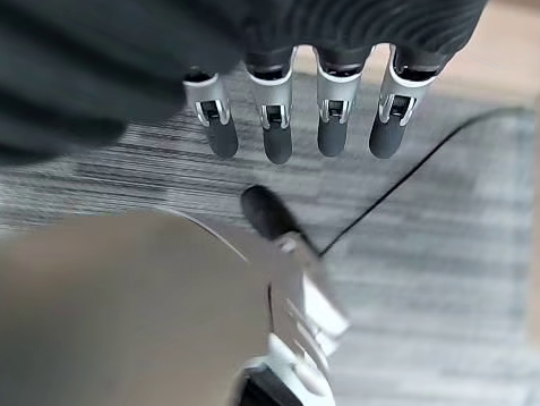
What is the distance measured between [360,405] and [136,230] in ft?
2.202

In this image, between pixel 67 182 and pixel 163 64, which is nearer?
pixel 163 64

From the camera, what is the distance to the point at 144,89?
0.076 meters

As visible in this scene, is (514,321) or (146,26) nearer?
(146,26)

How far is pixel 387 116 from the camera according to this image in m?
0.147

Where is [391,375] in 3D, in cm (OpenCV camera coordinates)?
(22.9, 32.8, 65.8)

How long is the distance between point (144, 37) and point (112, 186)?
1.906 feet

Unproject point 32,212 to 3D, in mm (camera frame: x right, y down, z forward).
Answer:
(-397, 17, 590)

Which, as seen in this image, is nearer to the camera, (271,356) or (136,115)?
(136,115)

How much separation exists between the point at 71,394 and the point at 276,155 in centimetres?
12.1

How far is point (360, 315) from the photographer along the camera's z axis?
0.644 meters

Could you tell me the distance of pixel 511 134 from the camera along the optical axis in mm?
633

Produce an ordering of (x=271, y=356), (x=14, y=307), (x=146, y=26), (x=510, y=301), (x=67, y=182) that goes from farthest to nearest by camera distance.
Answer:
(x=510, y=301) > (x=67, y=182) > (x=271, y=356) > (x=14, y=307) > (x=146, y=26)

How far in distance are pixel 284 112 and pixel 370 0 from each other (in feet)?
0.258

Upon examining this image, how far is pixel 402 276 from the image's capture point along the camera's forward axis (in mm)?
643

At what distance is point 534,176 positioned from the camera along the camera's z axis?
25.09 inches

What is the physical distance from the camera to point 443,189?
2.082ft

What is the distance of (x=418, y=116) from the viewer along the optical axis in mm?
620

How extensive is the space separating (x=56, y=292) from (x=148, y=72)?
0.088 metres

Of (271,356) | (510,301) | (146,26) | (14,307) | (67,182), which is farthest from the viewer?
(510,301)

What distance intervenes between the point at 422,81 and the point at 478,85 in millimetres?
527

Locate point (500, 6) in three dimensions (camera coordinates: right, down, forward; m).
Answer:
(0.333, -0.282, 0.548)

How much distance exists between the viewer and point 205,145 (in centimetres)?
59.9
